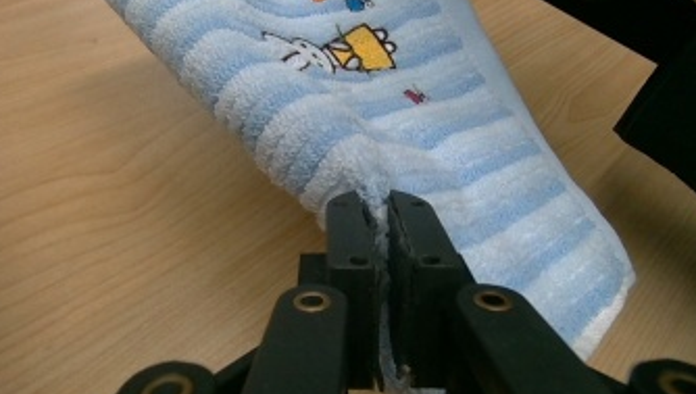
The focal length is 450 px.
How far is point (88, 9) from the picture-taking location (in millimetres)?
268

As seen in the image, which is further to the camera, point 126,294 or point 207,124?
point 207,124

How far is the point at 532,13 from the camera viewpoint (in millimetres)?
360

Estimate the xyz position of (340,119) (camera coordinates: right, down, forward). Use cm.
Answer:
(-0.2, -2.2, 13.0)

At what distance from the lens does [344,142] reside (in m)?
0.123

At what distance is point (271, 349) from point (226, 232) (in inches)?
5.38

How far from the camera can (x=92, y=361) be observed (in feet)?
0.490

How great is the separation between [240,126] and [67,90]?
148 mm

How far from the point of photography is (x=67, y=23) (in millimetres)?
256

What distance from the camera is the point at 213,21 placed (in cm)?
15.1

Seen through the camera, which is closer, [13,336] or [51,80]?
[13,336]

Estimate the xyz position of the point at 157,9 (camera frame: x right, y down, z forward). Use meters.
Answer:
(-0.066, -0.065, 0.153)

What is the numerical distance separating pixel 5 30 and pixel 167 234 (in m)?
0.172

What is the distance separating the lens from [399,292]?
3.44 inches

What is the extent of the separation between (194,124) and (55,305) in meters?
0.106

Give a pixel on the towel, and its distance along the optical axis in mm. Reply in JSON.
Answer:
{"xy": [428, 111], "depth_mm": 176}

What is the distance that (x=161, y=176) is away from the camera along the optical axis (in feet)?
0.663

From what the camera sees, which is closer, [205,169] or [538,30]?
[205,169]
